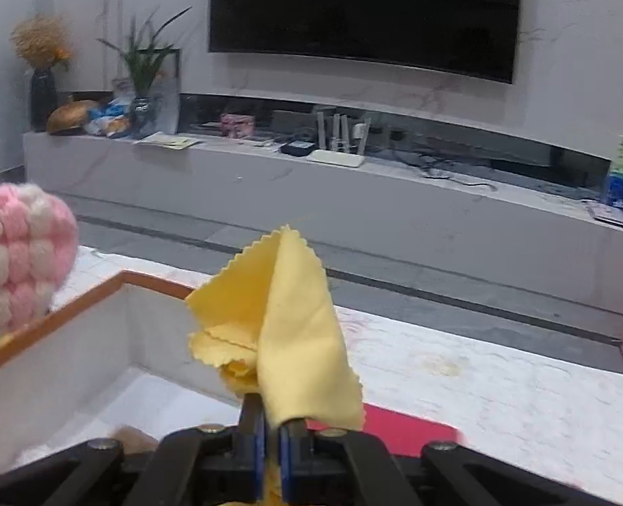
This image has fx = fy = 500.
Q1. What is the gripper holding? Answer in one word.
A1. Cloth

Q2. What is the depth value of point [358, 288]?
A2. 1.56 metres

Q3. Which one is closer up, point [256, 27] or point [218, 112]?
A3. point [256, 27]

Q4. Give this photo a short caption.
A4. Robot gripper in a living room

Q5. In this image, which is closer: the red mat near [410, 430] or point [14, 251]?
A5. point [14, 251]

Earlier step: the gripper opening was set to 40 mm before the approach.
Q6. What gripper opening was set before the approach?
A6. The gripper opening was set to 40 mm.

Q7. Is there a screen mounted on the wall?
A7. Yes, a dark one.

